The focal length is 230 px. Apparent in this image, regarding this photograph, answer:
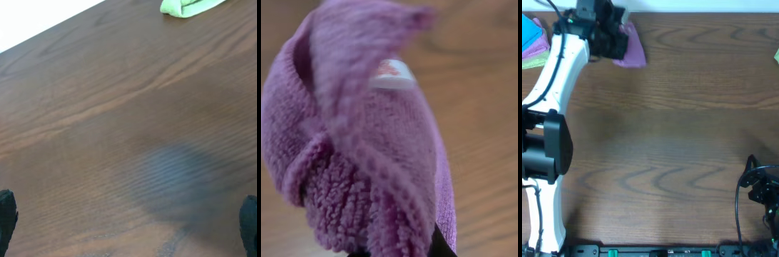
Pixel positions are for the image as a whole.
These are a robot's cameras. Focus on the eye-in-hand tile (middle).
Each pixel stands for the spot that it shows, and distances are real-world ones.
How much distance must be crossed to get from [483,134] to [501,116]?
0.03 m

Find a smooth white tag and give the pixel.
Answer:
[391, 71]

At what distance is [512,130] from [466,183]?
0.275ft

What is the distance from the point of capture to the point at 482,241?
238 millimetres

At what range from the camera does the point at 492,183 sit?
247mm

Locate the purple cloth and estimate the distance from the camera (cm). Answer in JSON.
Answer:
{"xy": [365, 178], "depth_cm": 8.0}

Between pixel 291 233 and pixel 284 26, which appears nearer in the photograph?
pixel 291 233

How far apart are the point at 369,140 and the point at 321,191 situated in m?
0.02

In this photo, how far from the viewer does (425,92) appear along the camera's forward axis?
0.25 meters

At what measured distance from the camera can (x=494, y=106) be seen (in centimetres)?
25.9

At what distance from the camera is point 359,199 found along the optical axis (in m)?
0.08

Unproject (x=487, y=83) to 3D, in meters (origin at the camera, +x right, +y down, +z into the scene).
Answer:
(0.113, -0.052, 0.261)

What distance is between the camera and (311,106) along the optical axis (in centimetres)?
9.1

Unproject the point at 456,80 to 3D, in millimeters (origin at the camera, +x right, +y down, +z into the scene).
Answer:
(75, -54, 255)

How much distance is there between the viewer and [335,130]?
8.4cm

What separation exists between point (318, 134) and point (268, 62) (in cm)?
18.0

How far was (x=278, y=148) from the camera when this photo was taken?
0.303ft

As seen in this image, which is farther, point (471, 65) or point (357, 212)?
point (471, 65)
